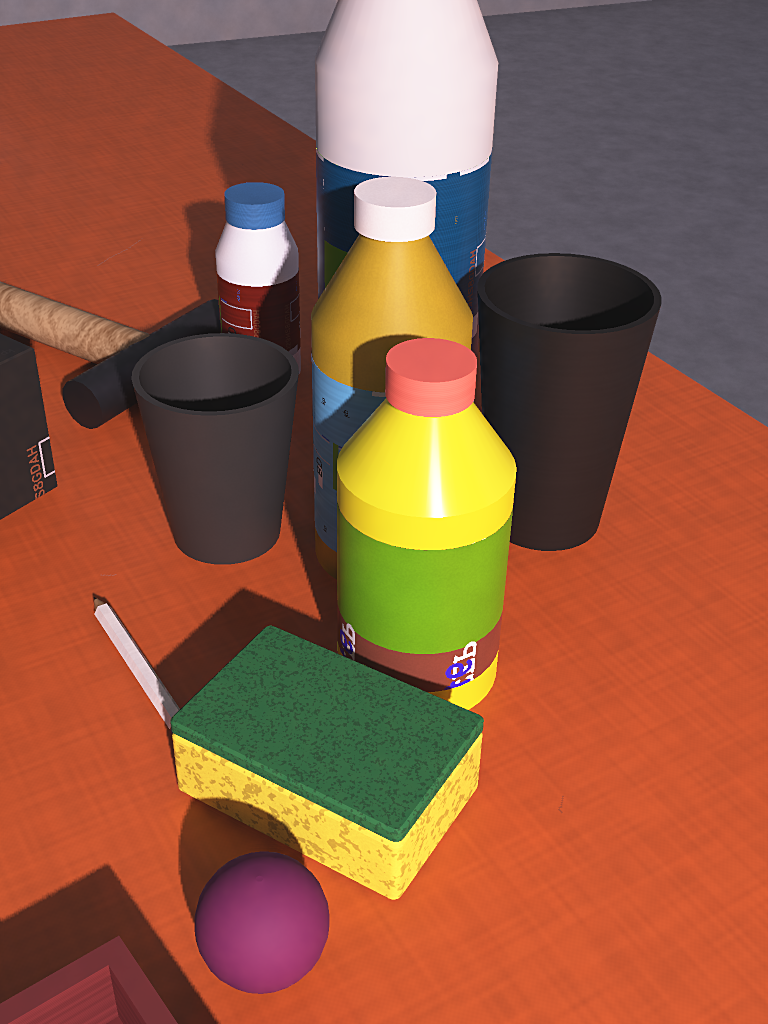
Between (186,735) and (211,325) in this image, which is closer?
(186,735)

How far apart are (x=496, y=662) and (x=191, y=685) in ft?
0.386

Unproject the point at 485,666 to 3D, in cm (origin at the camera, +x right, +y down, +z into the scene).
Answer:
(3.8, 5.8, 45.2)

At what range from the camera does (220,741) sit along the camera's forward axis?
395 millimetres

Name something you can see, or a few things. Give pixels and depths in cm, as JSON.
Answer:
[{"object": "sponge", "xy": [329, 757], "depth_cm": 39.1}, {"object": "ball", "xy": [261, 922], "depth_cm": 33.9}]

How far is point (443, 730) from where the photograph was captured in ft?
1.316

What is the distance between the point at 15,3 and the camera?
141.20 inches

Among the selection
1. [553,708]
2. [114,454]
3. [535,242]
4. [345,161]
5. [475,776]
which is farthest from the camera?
[535,242]

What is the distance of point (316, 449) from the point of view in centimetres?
49.5

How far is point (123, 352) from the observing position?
0.624m

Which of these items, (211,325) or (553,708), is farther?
(211,325)

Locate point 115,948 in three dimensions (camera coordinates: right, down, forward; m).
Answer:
(-0.076, 0.123, 0.341)

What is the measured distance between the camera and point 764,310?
239.7 centimetres

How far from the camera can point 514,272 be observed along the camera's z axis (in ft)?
1.698

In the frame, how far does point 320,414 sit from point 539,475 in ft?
0.323

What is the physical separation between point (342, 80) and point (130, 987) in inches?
13.36

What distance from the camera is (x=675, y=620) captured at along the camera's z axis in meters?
0.502

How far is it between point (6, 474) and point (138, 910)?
9.10 inches
